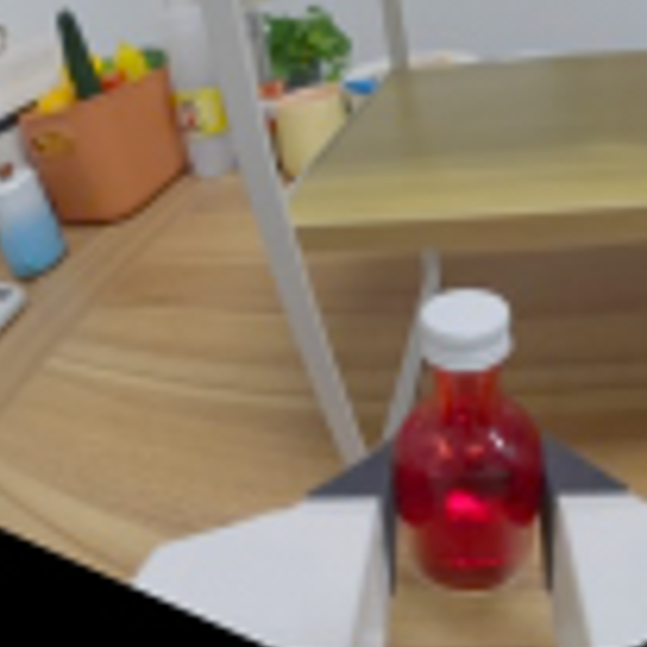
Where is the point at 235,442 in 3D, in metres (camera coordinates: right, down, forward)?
(-0.054, 0.072, 0.320)

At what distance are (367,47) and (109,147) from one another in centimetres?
153.6

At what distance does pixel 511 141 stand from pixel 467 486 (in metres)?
0.13

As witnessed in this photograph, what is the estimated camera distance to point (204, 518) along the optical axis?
28.0 centimetres

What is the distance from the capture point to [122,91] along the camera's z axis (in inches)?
21.94

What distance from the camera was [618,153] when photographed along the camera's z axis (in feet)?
0.51

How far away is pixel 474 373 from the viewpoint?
4.03 inches

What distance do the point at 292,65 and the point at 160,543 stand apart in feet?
4.04

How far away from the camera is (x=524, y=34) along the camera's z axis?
63.09 inches

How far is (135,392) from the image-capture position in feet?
1.23

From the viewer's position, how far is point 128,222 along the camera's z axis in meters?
0.63

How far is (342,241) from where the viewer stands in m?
0.17

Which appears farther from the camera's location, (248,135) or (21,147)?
(21,147)

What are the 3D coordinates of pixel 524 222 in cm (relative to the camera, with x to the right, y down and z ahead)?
(5.5, -2.7, 14.2)

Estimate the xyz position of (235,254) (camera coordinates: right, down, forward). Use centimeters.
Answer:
(-8.3, -6.1, 50.7)

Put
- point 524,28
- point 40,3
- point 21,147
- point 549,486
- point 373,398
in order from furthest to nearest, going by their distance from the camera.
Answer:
point 524,28 > point 40,3 > point 21,147 > point 373,398 > point 549,486

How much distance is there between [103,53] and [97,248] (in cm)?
67.8

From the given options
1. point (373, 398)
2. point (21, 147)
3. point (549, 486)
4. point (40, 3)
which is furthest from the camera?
point (40, 3)

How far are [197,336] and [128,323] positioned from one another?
0.255ft

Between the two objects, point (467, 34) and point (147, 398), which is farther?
point (467, 34)

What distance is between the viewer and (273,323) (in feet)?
1.33

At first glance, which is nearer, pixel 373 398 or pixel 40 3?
pixel 373 398

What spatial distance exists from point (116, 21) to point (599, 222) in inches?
47.87
